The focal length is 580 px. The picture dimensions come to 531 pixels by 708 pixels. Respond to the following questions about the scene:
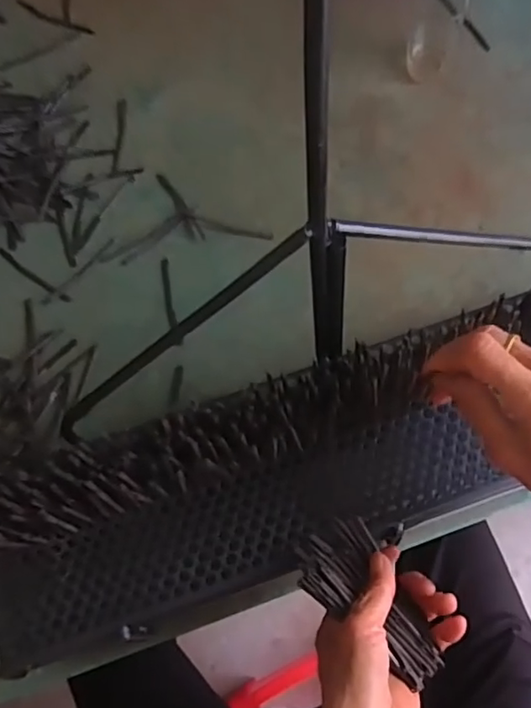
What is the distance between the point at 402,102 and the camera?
680mm

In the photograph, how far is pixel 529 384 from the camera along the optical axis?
0.984ft

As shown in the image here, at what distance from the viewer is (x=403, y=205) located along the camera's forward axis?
2.040ft

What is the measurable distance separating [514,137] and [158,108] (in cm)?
38.9

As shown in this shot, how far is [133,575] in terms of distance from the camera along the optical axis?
1.366 feet

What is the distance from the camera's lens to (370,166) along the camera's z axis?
64.3 centimetres

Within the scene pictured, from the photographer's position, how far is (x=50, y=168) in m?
0.68

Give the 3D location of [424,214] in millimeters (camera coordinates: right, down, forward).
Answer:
(167, -139, 615)

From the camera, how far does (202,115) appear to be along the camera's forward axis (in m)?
0.70

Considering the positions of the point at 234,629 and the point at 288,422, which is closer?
the point at 288,422

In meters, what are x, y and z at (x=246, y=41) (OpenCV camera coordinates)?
(-0.015, -0.352, 0.746)

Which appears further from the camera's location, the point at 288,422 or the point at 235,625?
the point at 235,625

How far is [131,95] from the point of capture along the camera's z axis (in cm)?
71.9

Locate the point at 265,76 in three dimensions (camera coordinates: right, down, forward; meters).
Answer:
(0.005, -0.306, 0.723)

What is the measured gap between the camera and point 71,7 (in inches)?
30.21

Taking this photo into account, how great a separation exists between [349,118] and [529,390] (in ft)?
1.56

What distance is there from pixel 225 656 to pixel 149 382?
0.66m

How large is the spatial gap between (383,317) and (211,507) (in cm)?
26.5

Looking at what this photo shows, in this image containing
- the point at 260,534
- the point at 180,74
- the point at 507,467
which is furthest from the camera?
the point at 180,74

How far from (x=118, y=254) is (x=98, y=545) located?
31.5 cm

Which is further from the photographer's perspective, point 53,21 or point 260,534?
point 53,21

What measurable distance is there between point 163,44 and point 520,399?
0.63 meters

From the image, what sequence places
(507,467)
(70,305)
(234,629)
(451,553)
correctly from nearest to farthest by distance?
(507,467), (451,553), (70,305), (234,629)
